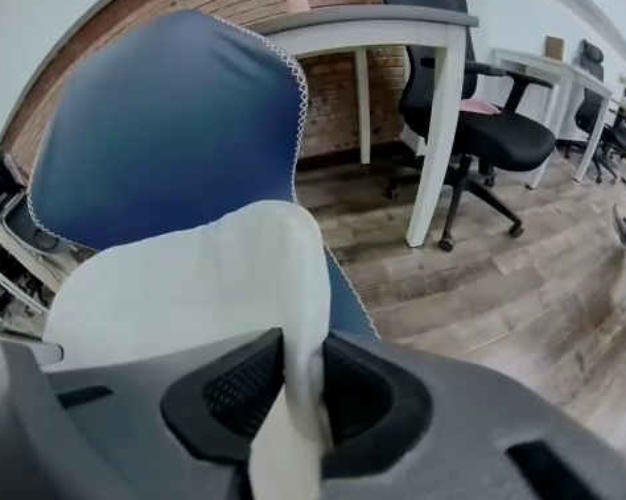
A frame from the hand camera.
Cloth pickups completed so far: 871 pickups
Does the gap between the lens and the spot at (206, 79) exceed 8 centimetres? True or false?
true

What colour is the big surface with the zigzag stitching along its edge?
It is dark blue.

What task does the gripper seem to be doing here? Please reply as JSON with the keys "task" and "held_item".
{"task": "holding or moving a piece of fabric", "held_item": "white cloth-like material"}

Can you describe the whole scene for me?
A grey gripper is pinching a piece of white cloth-like material in front of a large blue surface with pale stitched edging. Behind it is an office-like room with white-legged desks, black wheeled chairs, a brick wall and a wood-look floor.

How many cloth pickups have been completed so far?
So far, 871 pickups have been completed.

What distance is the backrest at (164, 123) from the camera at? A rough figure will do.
In this image, the depth of the backrest at (164, 123) is roughly 21 centimetres.

